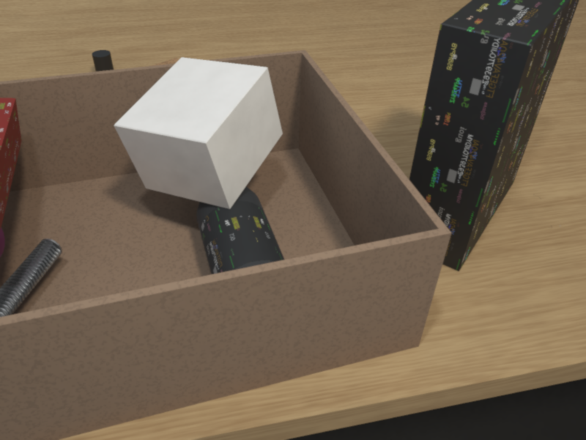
Q1. Tell me how far it is between the surface at (98, 270) and the surface at (270, 314).
A) 21 centimetres B) 10 centimetres C) 82 centimetres D) 41 centimetres
A1. A) 21 centimetres

Q2. I'm trying to tell which is farther from the camera, the surface at (98, 270) or the box @ (483, 109).
A) the box @ (483, 109) B) the surface at (98, 270)
A2. B) the surface at (98, 270)

Q3. How far away does the surface at (72, 44) sit from the point where this was shot?
A) 29 centimetres B) 50 centimetres C) 85 centimetres
A3. C) 85 centimetres

Q4. Please report the distance between the lens and the cylinder @ (102, 60).
A) 114 centimetres B) 75 centimetres
A4. B) 75 centimetres

